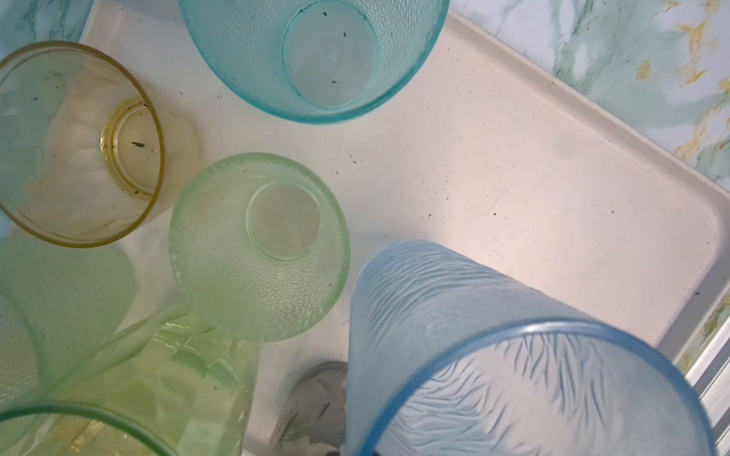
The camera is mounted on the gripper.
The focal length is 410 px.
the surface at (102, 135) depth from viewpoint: 22.0 cm
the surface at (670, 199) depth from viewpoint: 25.0 cm
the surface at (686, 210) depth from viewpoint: 25.2 cm
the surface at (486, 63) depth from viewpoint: 23.3 cm
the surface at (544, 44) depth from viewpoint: 23.6 cm
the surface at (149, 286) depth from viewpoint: 24.3 cm
